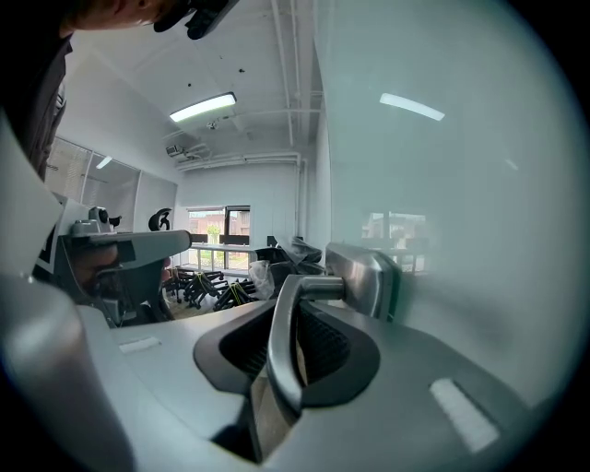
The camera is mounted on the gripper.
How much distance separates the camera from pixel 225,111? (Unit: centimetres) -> About 230 centimetres from the camera.
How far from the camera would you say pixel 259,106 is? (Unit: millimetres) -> It's about 2294 millimetres away.
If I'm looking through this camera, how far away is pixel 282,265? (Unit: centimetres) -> The camera is 137 centimetres from pixel 282,265.
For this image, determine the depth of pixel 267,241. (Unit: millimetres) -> About 3237 millimetres from the camera.
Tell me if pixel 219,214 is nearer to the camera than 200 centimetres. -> No
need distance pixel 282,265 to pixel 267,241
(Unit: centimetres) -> About 193 centimetres.
